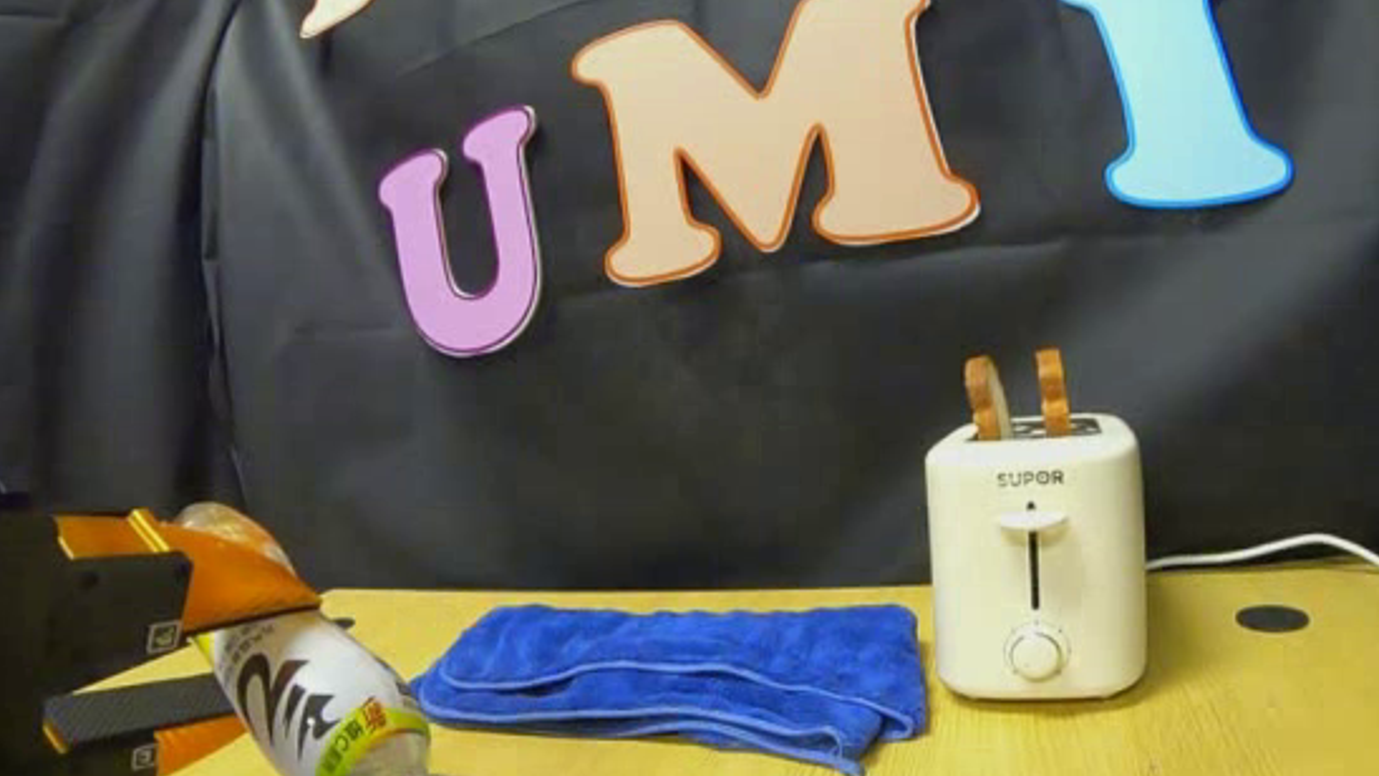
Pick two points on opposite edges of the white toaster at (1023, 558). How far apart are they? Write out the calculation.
Physical span: about 12.4 cm
Opposite edges: (932, 563), (1143, 553)
Span in pixels = sqrt((1143 - 932)^2 + (563 - 553)^2) = 211 px
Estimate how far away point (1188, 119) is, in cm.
57.4
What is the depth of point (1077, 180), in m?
0.65
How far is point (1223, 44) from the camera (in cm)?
53.5
